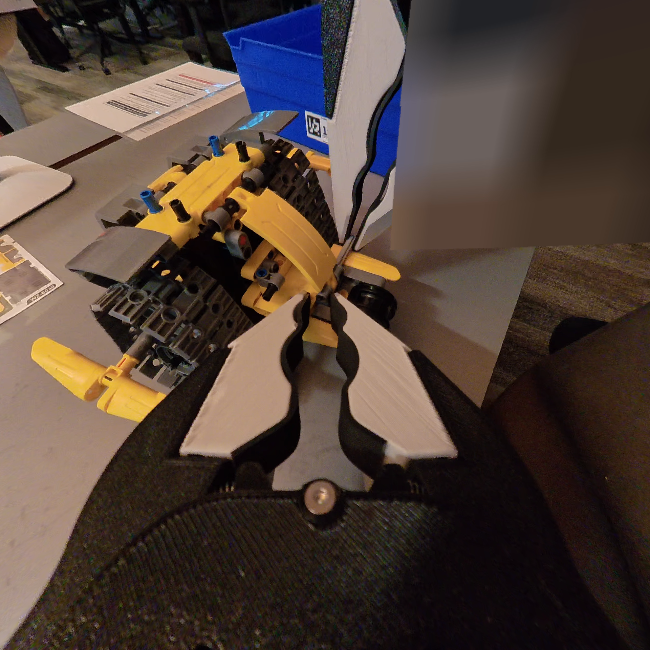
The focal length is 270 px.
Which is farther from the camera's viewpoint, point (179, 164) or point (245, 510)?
point (179, 164)

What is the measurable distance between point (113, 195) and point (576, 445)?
1.651ft

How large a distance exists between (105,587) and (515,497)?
7.4 centimetres

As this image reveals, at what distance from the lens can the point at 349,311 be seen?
117 millimetres

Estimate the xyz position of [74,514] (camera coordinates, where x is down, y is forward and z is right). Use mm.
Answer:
(113, 163, -149)

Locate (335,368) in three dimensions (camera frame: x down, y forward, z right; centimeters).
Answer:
(3.3, 20.9, 0.8)

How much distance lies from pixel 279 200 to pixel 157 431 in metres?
0.11

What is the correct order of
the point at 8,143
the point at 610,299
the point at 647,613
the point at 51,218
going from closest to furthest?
the point at 647,613 < the point at 51,218 < the point at 8,143 < the point at 610,299

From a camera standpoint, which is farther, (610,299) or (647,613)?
(610,299)

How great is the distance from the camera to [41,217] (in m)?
0.32

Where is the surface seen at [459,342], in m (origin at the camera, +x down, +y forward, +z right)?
(0.014, 0.218, 0.108)

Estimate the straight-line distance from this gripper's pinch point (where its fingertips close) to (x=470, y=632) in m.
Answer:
0.13

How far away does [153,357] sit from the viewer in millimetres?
132

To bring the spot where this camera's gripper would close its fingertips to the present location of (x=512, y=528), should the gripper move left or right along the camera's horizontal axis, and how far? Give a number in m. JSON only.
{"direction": "right", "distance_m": 0.035}

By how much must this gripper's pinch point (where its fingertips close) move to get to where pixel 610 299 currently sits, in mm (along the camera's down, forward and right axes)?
(-90, 971, 1178)

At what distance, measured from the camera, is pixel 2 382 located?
0.686 ft

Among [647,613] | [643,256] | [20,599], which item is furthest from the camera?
[643,256]

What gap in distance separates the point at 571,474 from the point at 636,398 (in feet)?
0.17

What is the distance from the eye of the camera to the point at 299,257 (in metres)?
0.13

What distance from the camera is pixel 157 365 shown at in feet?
0.45

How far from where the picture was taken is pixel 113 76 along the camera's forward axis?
8.797 feet

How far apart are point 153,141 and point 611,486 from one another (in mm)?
605

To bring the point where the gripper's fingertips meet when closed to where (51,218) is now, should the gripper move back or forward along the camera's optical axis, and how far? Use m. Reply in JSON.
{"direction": "forward", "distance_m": 0.165}

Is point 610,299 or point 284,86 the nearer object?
point 284,86

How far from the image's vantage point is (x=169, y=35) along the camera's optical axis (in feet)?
11.19

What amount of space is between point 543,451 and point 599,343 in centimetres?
8.0

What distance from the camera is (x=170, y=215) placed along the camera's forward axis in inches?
4.59
